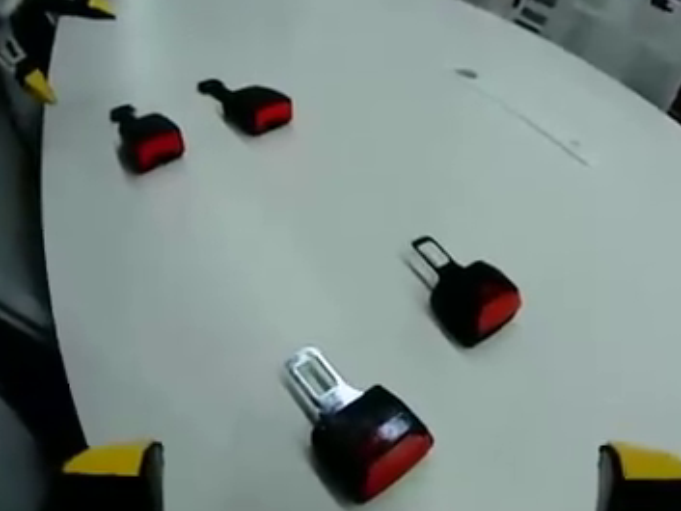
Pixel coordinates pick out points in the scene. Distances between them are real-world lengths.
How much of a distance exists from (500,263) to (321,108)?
26.4cm

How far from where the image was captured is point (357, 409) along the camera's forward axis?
19.2 cm

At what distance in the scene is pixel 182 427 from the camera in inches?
7.72

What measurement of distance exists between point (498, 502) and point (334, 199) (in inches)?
10.00

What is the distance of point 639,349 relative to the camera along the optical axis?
261 millimetres

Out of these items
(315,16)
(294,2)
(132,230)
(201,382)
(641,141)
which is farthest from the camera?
(294,2)

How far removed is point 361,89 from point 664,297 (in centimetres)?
42.5

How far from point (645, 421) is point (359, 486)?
0.717 feet

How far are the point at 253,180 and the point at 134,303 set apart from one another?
0.491 ft

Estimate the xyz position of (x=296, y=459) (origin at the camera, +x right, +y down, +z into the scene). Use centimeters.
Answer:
(-2.4, 10.6, 19.3)

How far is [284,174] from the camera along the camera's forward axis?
1.153 ft

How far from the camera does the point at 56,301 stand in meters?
0.24

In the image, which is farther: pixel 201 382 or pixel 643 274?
pixel 643 274

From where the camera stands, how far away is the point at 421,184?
36.2 cm

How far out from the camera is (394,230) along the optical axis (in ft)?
1.04

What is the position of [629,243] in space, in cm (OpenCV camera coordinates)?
(30.3, -1.5, 35.2)

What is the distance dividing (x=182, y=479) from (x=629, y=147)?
720 millimetres

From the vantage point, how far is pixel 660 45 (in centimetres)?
71.5

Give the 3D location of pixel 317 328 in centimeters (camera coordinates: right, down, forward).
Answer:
(-1.4, 4.5, 25.0)

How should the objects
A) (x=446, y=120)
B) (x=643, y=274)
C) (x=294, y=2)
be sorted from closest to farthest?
(x=643, y=274) → (x=446, y=120) → (x=294, y=2)

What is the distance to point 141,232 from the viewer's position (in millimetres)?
288

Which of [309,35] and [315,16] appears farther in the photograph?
[315,16]

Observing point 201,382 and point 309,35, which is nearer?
point 201,382
